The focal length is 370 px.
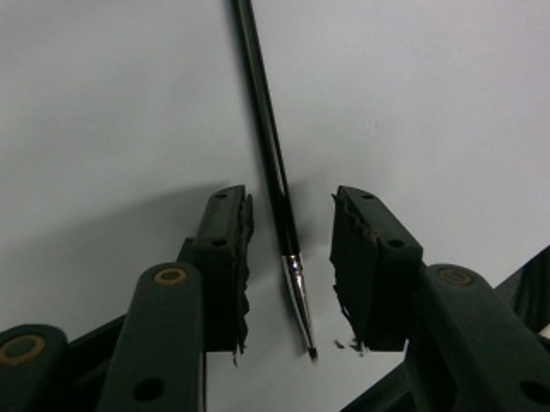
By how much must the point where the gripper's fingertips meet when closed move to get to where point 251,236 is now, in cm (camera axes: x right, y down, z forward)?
(-1.1, 0.1, -0.2)

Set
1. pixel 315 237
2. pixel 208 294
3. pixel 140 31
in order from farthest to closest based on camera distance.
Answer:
1. pixel 315 237
2. pixel 140 31
3. pixel 208 294

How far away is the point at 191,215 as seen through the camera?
109 mm

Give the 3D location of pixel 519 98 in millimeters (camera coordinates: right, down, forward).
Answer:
(85, -37, 133)

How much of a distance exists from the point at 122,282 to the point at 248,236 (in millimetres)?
40

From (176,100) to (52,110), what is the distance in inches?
1.29

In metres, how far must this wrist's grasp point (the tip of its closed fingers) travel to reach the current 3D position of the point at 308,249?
0.011

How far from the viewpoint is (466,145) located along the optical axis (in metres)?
0.130

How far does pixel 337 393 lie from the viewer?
129 millimetres

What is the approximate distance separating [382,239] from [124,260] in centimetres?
7.2

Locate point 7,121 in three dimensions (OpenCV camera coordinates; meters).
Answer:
(-0.070, -0.022, 0.094)

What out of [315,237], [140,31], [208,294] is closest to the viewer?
[208,294]

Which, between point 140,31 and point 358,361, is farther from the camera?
point 358,361

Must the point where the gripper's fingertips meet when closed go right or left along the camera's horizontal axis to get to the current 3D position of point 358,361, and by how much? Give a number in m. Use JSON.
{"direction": "right", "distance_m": 0.025}

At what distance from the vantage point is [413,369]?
0.238ft

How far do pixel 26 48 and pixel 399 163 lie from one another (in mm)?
113

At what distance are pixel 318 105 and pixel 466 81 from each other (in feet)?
0.174

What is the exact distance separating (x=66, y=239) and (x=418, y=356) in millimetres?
92

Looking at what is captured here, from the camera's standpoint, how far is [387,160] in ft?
0.404

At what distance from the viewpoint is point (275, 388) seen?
0.403 feet

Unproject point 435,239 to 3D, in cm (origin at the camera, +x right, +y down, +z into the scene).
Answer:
(5.5, 1.2, 13.2)

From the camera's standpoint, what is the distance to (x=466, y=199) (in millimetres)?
133

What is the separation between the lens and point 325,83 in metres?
0.115

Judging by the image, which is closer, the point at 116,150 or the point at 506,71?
the point at 116,150

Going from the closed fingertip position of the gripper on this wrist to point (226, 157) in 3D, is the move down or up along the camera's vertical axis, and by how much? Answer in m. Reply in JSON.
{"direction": "up", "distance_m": 0.022}

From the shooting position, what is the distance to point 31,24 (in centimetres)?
9.3
